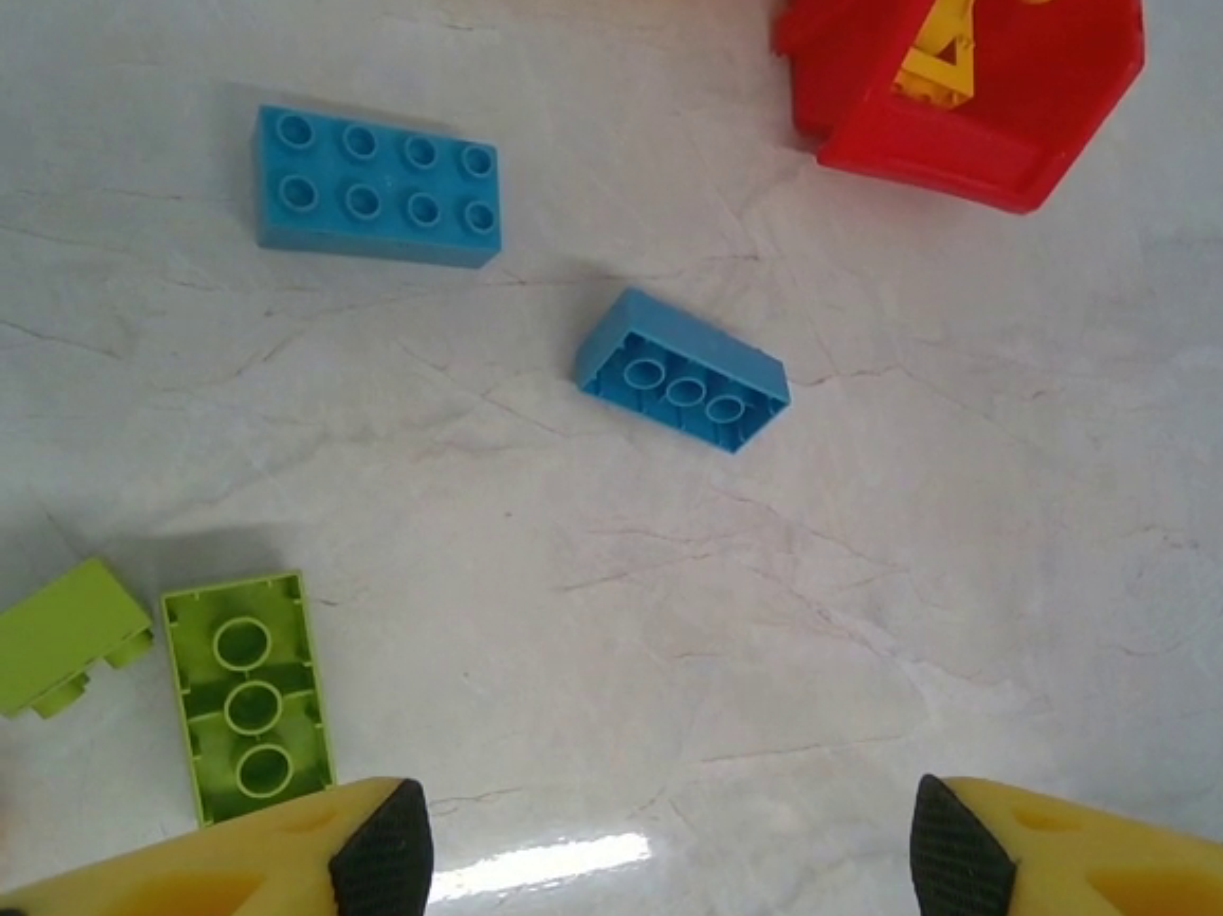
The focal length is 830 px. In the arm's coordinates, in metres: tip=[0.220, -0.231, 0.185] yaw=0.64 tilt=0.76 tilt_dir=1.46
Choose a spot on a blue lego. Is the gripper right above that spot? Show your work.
Blue lego: pixel (350, 187)
Spot straight below the gripper: (342, 675)
Offset right in the image ≈ -0.006 m
Offset up in the image ≈ 0.131 m
Image right, in the arm's axes = (cos(yaw), sin(yaw)) = (cos(0.64), sin(0.64)) = (0.802, 0.597)
Image up, in the arm's axes = (-sin(yaw), cos(yaw)) = (-0.597, 0.802)
Move = offset right × image right + offset up × image up = -0.006 × (0.802, 0.597) + 0.131 × (-0.597, 0.802) = (-0.083, 0.101) m
Target = tip + move = (0.220, -0.231) + (-0.083, 0.101) = (0.137, -0.130) m
Length of the move = √((-0.083)² + 0.101²) = 0.131 m
Lined up (within 0.02 m)? 0.131 ≥ 0.02, so no
